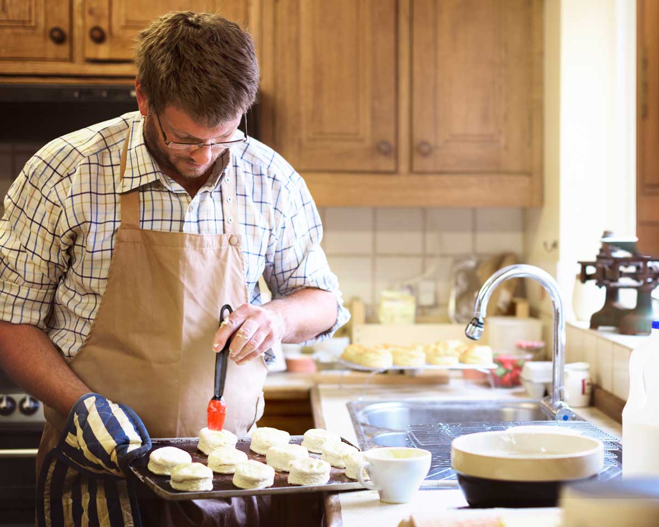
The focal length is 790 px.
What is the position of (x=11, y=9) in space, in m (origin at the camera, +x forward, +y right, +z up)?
(2.33, -0.94, 0.75)

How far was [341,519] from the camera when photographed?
106 centimetres

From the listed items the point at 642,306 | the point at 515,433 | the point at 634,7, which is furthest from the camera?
the point at 634,7

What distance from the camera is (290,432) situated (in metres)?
2.17

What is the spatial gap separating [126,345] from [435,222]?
5.26ft

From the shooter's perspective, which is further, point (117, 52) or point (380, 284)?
point (380, 284)

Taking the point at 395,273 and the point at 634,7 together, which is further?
the point at 395,273

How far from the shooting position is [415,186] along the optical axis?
2473mm

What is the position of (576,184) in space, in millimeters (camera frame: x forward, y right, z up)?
(2395, 754, 240)

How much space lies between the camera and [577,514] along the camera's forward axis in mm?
754

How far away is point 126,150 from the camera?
1.42 m

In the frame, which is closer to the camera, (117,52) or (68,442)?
(68,442)

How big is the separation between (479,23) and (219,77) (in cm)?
145

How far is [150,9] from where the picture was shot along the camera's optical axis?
7.76 ft

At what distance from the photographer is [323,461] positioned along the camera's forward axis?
1.13 m

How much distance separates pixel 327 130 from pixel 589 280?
906mm

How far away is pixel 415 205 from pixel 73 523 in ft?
5.03

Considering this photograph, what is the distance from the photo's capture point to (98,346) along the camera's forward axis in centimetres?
138

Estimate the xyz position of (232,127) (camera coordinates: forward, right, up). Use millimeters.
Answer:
(1296, -161, 225)

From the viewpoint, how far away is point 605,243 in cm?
196

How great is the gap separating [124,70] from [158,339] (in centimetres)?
123

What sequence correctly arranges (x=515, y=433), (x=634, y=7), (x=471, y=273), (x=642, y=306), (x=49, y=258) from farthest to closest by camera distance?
(x=471, y=273), (x=634, y=7), (x=642, y=306), (x=49, y=258), (x=515, y=433)

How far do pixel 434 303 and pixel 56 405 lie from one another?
1667mm
